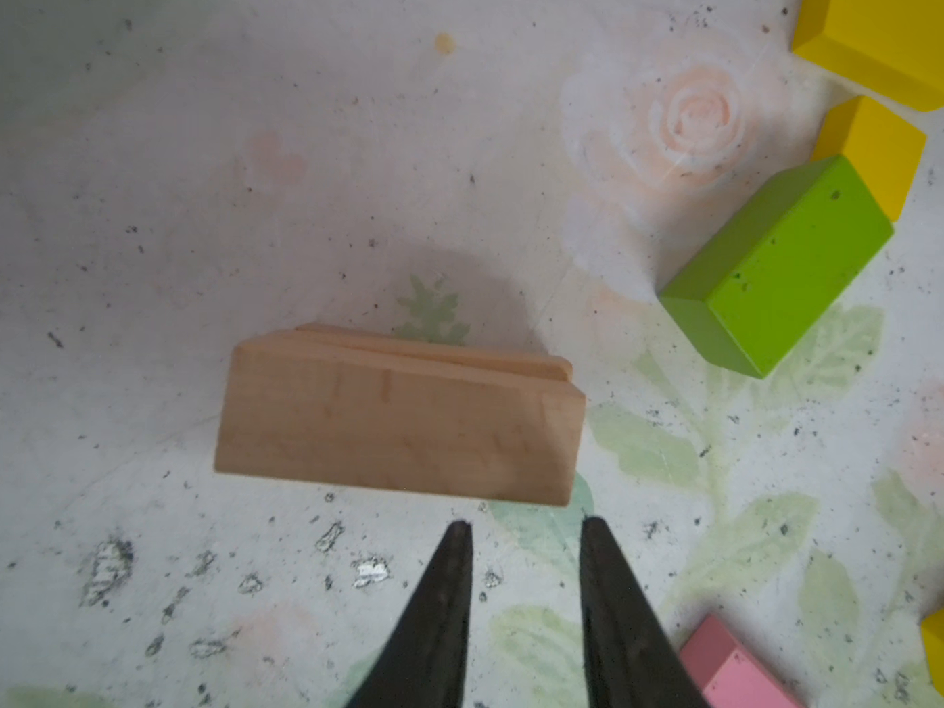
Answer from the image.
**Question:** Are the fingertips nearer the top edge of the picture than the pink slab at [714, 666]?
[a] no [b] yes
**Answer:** [b]

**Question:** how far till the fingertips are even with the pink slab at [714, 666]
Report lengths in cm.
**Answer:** 1.9cm

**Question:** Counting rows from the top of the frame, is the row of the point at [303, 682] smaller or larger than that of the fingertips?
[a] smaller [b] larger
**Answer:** [b]

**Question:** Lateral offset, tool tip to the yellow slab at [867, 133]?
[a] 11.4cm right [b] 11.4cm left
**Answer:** [a]

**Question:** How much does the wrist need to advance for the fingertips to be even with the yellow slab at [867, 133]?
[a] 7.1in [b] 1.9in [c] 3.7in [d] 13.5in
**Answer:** [c]

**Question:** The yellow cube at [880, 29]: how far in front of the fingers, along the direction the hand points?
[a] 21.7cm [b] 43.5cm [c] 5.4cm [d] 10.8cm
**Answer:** [d]

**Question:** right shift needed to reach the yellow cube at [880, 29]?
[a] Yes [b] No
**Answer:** [a]

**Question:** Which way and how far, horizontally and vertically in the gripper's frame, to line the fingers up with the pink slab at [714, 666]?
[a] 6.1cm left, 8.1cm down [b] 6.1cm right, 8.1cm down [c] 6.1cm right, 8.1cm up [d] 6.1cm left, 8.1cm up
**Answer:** [b]

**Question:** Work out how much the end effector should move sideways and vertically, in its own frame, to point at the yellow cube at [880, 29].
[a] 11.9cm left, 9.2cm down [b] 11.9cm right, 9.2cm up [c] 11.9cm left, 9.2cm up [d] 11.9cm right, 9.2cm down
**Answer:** [b]

